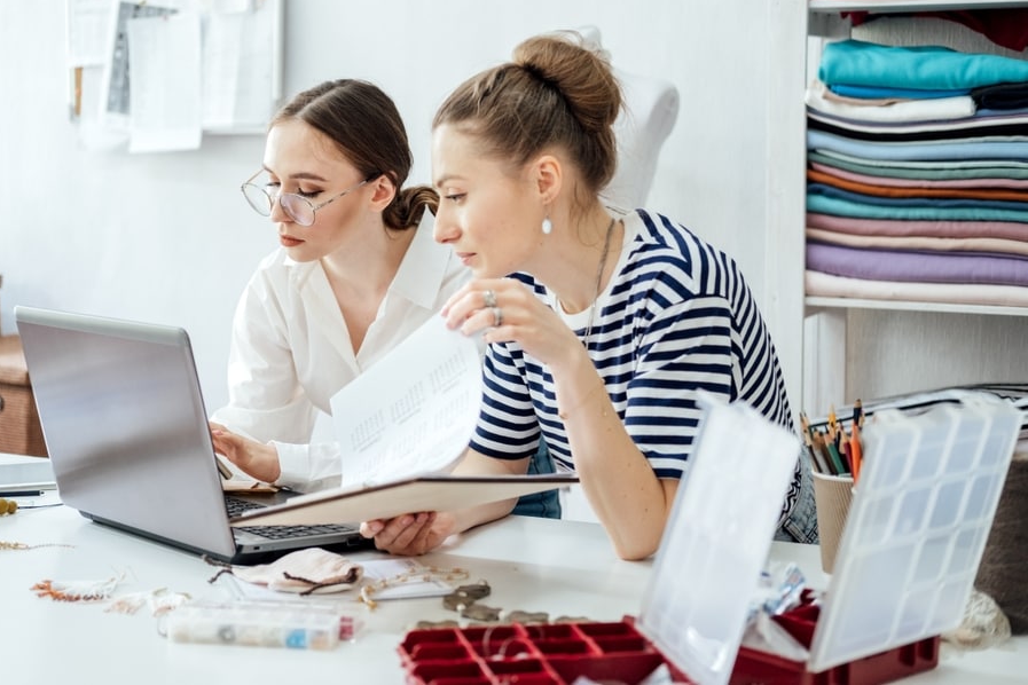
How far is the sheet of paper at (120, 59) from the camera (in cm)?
312.7
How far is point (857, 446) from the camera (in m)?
1.141
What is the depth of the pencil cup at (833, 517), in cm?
119.2
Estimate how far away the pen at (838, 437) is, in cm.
120.4
